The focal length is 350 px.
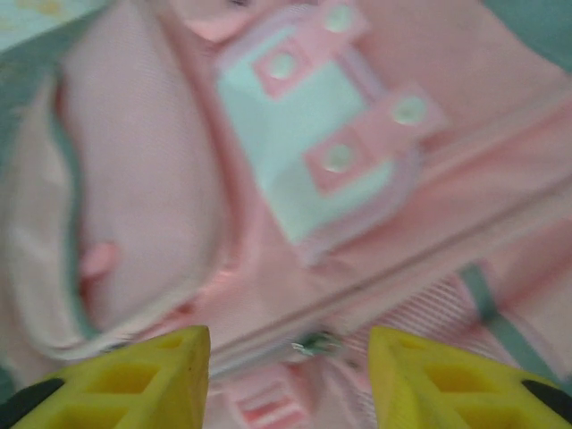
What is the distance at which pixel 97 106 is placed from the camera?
21.3 cm

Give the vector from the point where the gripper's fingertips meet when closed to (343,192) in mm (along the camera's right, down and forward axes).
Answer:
(22, -43, 49)

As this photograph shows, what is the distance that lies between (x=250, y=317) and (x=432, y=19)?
0.152 meters

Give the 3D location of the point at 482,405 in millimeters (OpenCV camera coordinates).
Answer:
(32, 33, 58)

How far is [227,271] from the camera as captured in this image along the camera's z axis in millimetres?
157

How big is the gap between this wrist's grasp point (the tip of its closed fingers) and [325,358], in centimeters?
8.1

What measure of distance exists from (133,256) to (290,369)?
0.306 ft

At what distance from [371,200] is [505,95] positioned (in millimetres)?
63

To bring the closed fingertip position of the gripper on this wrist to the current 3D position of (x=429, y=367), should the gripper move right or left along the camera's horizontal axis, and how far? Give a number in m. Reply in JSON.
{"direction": "right", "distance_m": 0.028}

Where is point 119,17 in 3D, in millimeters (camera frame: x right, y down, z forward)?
(-111, -126, 225)

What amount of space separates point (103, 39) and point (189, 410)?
23.9 cm

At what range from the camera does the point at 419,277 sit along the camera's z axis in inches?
5.66

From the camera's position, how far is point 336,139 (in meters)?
0.147

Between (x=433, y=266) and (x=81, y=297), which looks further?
(x=81, y=297)

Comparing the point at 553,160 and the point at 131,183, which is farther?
the point at 131,183

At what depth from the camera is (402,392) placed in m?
0.068

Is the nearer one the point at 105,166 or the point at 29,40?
the point at 105,166

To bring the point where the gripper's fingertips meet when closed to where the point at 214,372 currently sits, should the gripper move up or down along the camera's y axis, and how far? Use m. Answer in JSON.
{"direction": "down", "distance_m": 0.040}

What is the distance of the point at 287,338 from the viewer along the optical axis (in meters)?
0.160

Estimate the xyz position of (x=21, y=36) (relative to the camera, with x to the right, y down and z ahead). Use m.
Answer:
(-0.352, -0.230, 0.454)

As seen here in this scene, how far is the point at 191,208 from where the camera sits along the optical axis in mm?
161

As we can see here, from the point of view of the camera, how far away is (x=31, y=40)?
1.492 feet

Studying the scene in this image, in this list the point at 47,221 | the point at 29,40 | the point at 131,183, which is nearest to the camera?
the point at 131,183

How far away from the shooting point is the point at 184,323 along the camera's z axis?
166 mm

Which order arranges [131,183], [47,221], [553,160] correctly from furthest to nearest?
1. [47,221]
2. [131,183]
3. [553,160]

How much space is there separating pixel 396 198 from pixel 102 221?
0.154m

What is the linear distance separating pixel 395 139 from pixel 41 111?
23.5 cm
